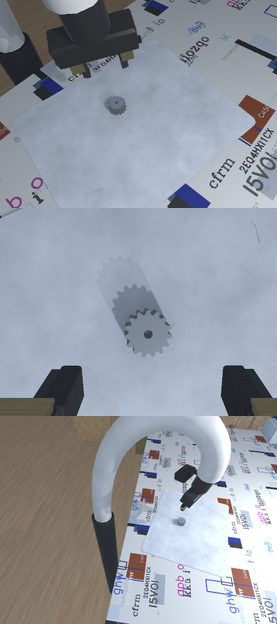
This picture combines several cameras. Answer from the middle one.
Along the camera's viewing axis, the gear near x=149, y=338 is 205 mm out.
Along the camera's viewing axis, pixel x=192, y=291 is 224 mm out.
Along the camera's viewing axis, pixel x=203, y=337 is 228 mm out.
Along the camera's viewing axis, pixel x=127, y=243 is 219 mm out.
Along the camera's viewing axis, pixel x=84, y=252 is 218 mm out.
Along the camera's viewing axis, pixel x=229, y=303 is 226 mm out.
